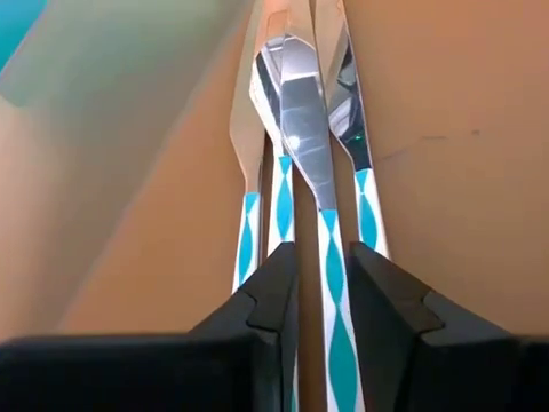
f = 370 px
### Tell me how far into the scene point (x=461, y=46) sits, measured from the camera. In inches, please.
5.1 inches

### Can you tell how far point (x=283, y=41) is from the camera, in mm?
140 millimeters

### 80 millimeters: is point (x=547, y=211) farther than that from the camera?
Yes

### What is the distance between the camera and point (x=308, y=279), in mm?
117 millimeters

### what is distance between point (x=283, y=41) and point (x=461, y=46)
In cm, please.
6.4 centimeters

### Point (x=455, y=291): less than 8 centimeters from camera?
No

